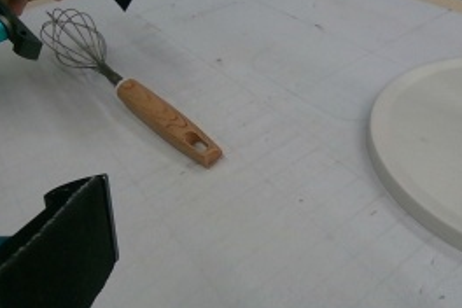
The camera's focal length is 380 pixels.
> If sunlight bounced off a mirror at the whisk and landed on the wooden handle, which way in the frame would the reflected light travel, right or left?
right
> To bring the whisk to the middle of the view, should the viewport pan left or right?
left
